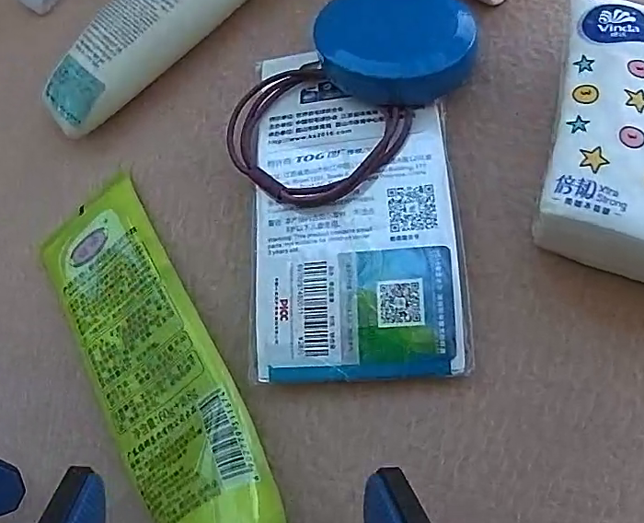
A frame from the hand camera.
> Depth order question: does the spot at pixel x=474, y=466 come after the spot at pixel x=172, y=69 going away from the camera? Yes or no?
no
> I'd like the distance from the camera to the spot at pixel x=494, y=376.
The spot at pixel x=494, y=376 sits about 14.1 centimeters away.
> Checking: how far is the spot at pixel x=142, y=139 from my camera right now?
The depth is 20.1 centimeters.
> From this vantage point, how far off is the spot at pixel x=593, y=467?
The camera is 12.6 centimeters from the spot at pixel x=593, y=467.
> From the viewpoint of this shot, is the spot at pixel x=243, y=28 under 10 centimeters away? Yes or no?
no
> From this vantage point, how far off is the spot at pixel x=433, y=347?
14.2 centimeters.
